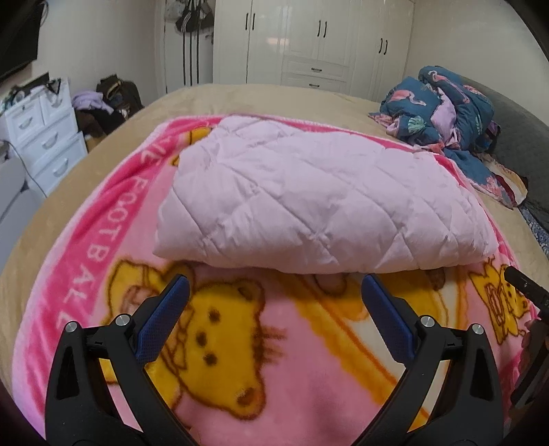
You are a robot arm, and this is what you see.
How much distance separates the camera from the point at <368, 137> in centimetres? 63.5cm.
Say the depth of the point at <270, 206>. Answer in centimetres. 20.2cm.
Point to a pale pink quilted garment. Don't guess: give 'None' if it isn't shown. <319, 202>
